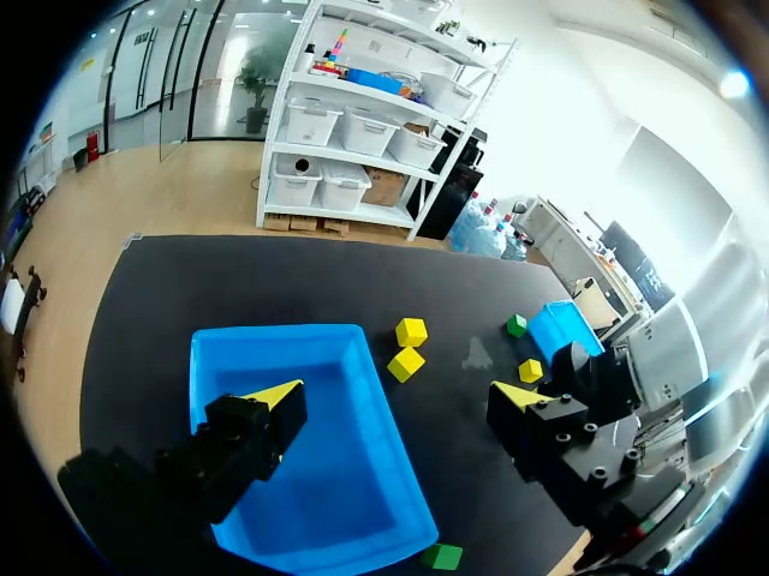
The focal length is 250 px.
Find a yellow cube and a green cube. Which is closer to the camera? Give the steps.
Yellow cube: pixel (406, 360), depth ≈ 30.0 cm
Green cube: pixel (517, 324), depth ≈ 44.6 cm
Comparison: 30.0 < 44.6
Answer: yellow cube
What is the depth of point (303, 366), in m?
0.267
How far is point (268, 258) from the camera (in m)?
0.352
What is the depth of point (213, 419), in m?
0.059
